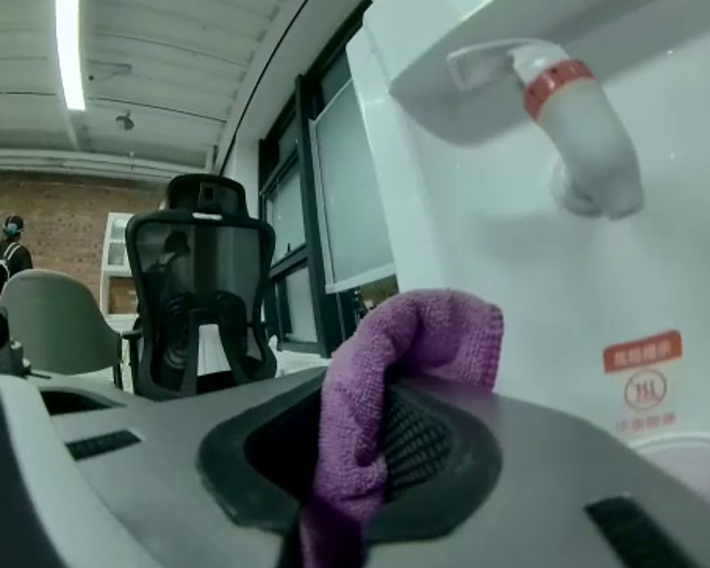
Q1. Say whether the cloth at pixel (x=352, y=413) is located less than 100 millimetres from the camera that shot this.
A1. yes

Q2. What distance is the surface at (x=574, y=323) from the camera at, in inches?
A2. 3.1 inches.

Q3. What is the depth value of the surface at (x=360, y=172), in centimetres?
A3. That's 111.2 centimetres.

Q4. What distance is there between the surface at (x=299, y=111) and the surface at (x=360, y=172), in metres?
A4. roughly 0.886 metres

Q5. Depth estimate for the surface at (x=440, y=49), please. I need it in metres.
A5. Maybe 0.079 metres.

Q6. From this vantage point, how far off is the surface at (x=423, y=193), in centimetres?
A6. Its depth is about 10.3 centimetres.

